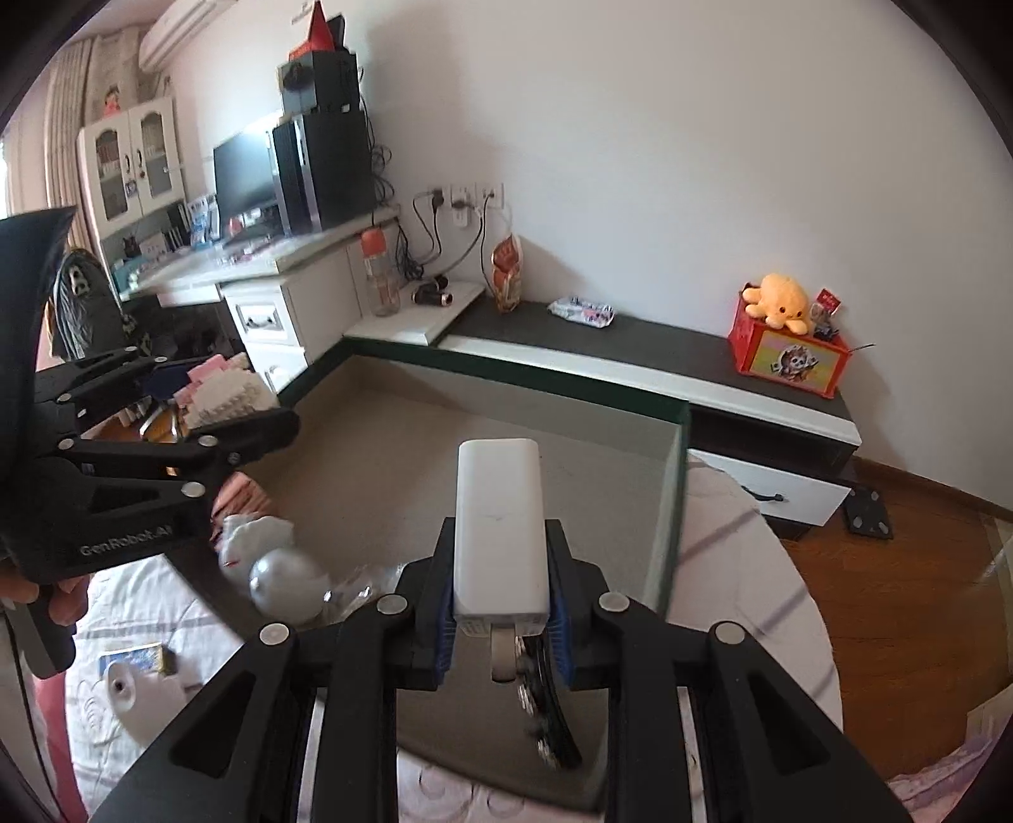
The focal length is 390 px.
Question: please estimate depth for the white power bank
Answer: roughly 4 inches

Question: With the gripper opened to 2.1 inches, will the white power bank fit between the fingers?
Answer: yes

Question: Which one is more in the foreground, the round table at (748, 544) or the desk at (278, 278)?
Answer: the round table

